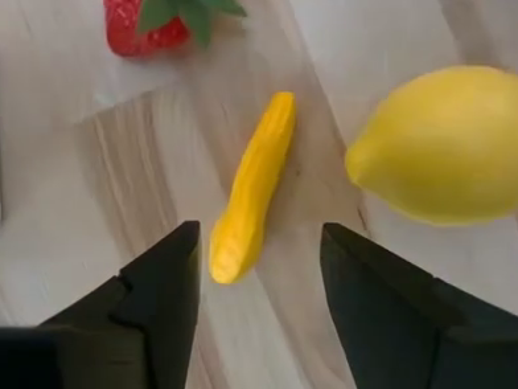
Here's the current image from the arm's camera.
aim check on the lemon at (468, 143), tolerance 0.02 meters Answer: no
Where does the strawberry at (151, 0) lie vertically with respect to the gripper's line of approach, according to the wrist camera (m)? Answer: 0.06 meters up
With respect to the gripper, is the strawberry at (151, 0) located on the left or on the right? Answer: left
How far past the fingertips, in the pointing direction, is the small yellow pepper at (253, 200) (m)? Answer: 0.03 meters
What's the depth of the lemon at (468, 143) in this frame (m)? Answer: 0.10 meters
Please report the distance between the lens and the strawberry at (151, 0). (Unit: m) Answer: 0.11 meters
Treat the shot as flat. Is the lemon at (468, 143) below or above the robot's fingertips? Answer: above
